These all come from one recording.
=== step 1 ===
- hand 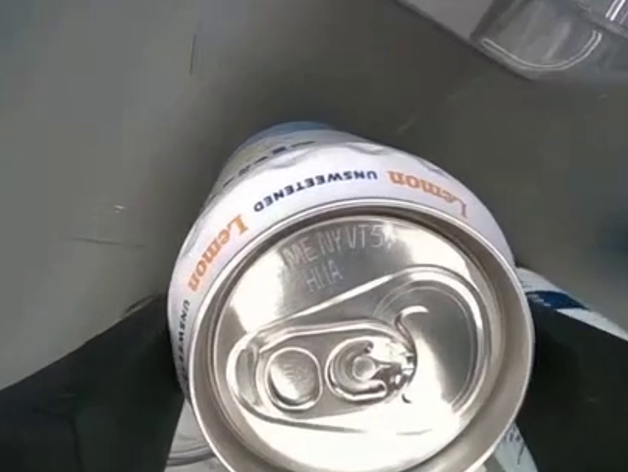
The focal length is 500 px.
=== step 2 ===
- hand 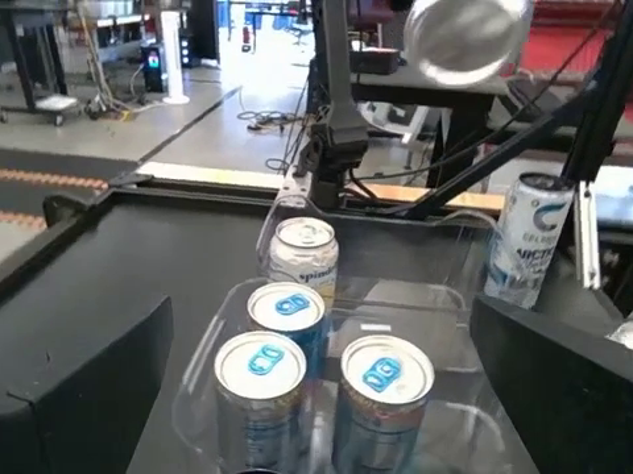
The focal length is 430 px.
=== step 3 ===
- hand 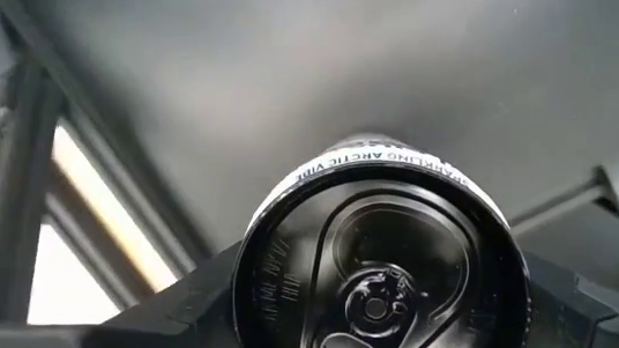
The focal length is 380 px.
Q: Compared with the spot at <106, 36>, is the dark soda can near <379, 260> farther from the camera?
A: No.
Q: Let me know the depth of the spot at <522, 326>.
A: 6.8 cm.
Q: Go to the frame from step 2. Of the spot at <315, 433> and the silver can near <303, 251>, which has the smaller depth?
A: The spot at <315, 433>.
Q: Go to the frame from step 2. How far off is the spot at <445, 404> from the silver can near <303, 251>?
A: 19.4 cm.
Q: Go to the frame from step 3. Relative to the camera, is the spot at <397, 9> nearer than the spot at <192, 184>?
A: Yes.
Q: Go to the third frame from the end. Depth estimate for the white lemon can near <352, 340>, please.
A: 8.2 cm.
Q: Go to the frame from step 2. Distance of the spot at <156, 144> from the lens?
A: 366.5 cm.
